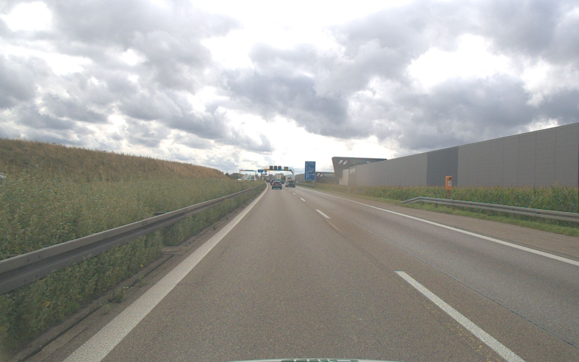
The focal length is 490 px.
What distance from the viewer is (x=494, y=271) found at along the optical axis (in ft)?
28.3

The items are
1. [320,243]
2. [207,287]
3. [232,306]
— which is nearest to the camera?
[232,306]

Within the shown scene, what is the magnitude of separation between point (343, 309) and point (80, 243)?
328cm

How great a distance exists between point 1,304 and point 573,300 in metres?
6.68

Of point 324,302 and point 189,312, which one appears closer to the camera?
point 189,312

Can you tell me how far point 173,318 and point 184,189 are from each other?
9870 mm

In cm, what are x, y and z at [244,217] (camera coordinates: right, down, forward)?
(-204, 153, 1985)

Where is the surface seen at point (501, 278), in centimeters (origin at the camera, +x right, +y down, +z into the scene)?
(333, 154, 782)

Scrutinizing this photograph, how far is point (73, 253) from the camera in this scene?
5845 millimetres

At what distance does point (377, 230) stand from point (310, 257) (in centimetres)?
570

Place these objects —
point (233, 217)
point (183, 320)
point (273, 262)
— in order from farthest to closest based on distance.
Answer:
point (233, 217) > point (273, 262) > point (183, 320)

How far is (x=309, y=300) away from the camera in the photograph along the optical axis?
248 inches

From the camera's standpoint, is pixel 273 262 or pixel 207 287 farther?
pixel 273 262

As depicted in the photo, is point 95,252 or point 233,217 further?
point 233,217

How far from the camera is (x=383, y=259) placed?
9.62 m

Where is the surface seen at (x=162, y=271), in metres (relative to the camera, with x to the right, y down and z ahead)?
(-2.25, 1.52, 8.32)

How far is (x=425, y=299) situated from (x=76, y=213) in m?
4.59

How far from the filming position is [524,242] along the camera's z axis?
12.8m

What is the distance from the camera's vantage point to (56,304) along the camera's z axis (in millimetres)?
5121

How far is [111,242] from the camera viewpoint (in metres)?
7.10

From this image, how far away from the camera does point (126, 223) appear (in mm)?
7972

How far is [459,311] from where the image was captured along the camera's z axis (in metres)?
5.83

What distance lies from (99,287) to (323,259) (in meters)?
4.42
